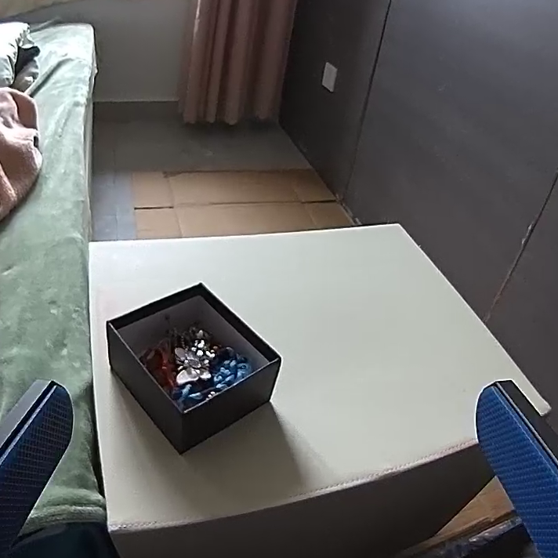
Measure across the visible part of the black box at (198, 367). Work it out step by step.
Actual span ≈ 12.9 cm
Edges: (148, 304), (240, 419)
Apparent span = sqrt((240 - 148)^2 + (419 - 304)^2) = 147 px
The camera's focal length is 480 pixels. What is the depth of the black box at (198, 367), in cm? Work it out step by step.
Distance = focal length * actual span / apparent span = 480 * 12.9 / 147 = 42.1 cm
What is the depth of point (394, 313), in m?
0.541
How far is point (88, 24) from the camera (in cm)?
155.7
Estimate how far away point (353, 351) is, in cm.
48.5
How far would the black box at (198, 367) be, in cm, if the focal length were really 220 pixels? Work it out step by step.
Distance = focal length * actual span / apparent span = 220 * 12.9 / 147 = 19.3 cm
